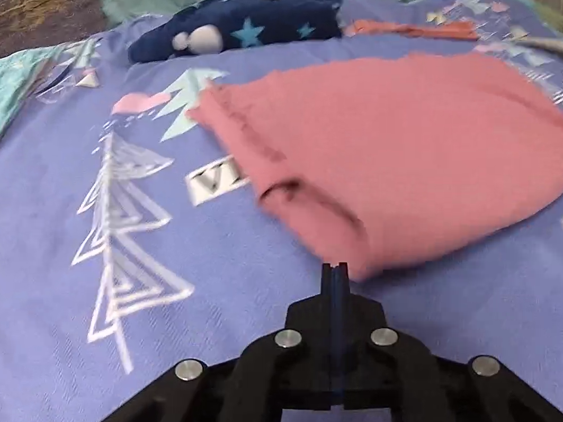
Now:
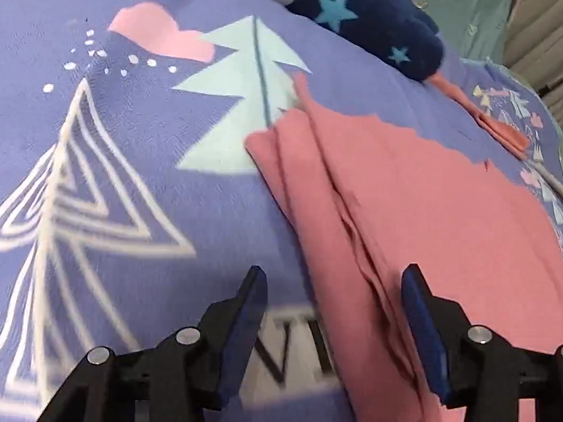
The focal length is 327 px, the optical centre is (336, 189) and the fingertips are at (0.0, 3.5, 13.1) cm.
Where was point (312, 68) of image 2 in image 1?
[231, 71]
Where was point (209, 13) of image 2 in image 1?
[163, 81]
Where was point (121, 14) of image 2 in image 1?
[115, 106]
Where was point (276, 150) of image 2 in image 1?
[200, 113]
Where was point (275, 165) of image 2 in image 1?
[202, 119]
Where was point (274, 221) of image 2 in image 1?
[206, 137]
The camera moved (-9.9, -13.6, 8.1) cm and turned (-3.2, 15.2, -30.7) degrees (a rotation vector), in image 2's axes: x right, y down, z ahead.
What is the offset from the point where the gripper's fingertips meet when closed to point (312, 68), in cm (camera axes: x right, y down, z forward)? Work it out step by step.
In image 1: (231, 71)
Lens distortion: too large to triangulate
Estimated depth ≈ 23.4 cm
Right of the camera ≈ -1.8 cm
Down from the camera ≈ -9.1 cm
Offset = (right, down, depth) - fingertips = (-1.8, -9.1, 23.4) - (0.0, 3.5, 13.1) = (-1.8, -12.6, 10.3) cm
Between the fingers? no
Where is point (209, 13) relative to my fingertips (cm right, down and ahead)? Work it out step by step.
In image 1: (163, 81)
Lens distortion: too large to triangulate
Estimated depth ≈ 20.1 cm
Right of the camera ≈ -9.3 cm
Down from the camera ≈ -12.9 cm
Offset = (right, down, depth) - fingertips = (-9.3, -12.9, 20.1) - (0.0, 3.5, 13.1) = (-9.3, -16.4, 7.0) cm
Between the fingers? no
